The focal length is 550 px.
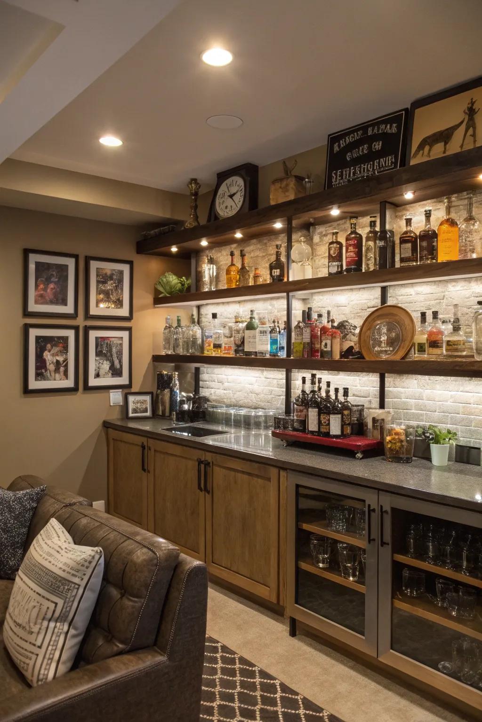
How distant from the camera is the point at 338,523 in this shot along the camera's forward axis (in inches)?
105

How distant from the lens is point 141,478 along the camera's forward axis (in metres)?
4.05

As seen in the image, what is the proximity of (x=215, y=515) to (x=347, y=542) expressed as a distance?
1035 millimetres

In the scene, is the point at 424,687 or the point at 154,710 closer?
the point at 154,710

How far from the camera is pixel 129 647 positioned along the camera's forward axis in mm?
1606

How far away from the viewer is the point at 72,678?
4.90 feet

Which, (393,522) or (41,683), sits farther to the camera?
(393,522)

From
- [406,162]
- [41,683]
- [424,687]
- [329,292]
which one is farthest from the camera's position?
[329,292]

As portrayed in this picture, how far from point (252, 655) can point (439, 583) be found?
1.02 meters

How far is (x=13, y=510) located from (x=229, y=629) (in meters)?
1.35

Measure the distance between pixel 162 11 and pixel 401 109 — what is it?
1659mm

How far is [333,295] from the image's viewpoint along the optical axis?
352 centimetres

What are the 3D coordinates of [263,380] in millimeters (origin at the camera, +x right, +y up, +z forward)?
(168, -147, 4062)

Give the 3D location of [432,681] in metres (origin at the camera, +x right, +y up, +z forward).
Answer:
(0.79, -1.32, 2.26)

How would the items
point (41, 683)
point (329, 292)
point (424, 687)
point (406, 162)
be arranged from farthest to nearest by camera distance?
point (329, 292), point (406, 162), point (424, 687), point (41, 683)

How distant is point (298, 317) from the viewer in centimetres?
376

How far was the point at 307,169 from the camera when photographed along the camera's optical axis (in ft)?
11.8

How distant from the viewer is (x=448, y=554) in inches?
90.7

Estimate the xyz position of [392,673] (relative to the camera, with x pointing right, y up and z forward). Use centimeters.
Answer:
(69, -141, 249)

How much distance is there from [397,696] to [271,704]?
548 mm

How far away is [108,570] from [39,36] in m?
1.96

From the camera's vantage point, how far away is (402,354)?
288 centimetres
